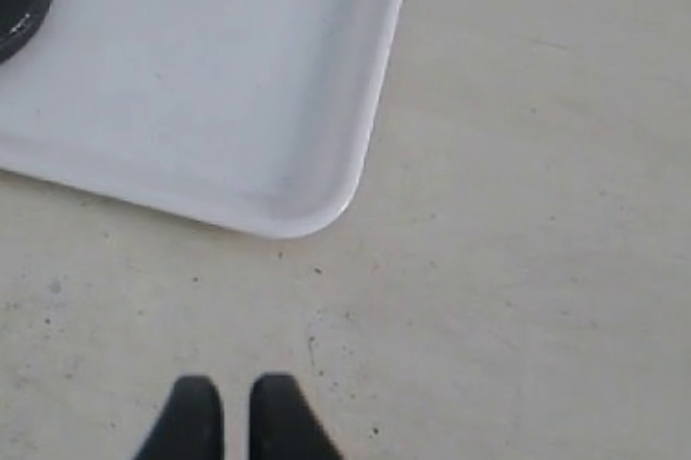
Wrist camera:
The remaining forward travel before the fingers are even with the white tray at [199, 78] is 0.26 m.
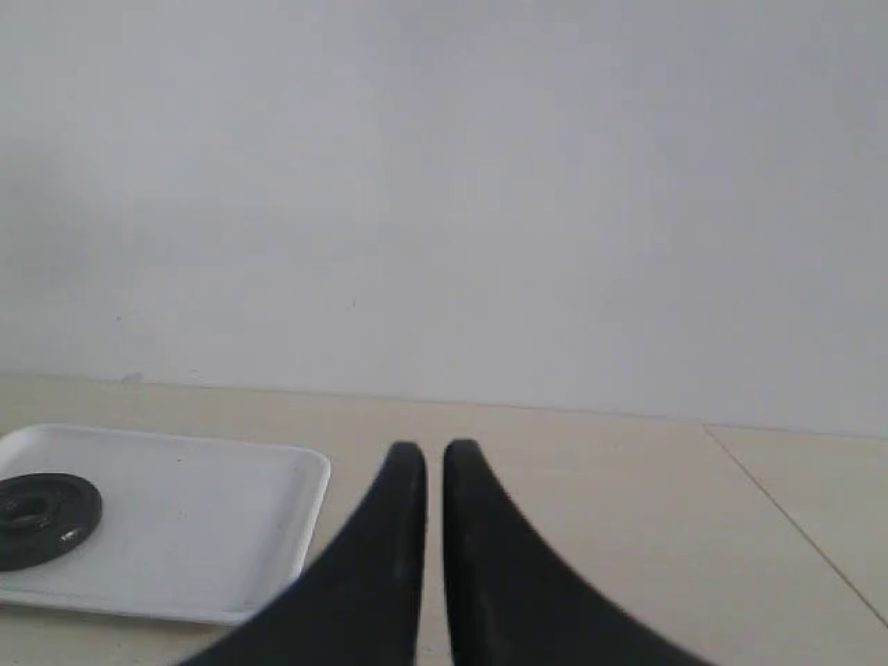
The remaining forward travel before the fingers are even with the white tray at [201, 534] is 0.28 m.
